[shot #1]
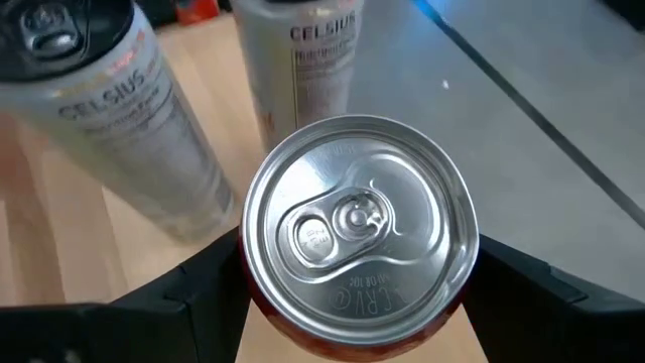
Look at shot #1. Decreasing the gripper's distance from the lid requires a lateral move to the left.
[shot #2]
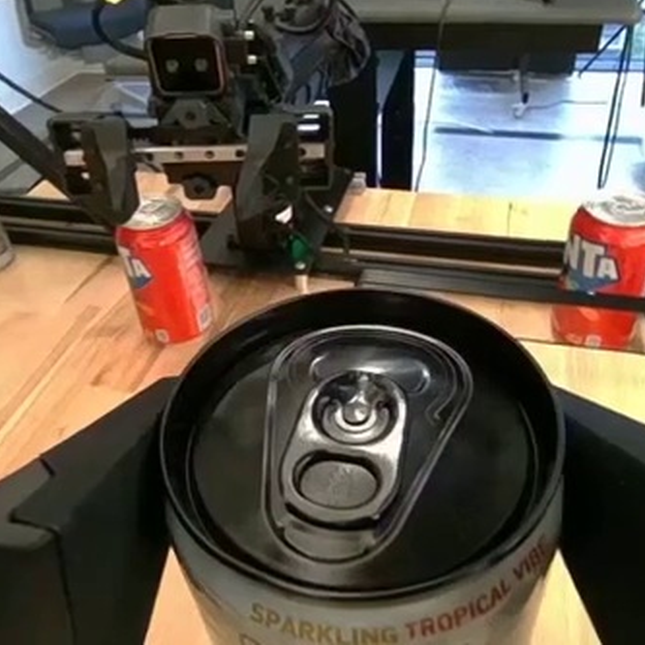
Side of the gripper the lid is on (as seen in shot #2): right
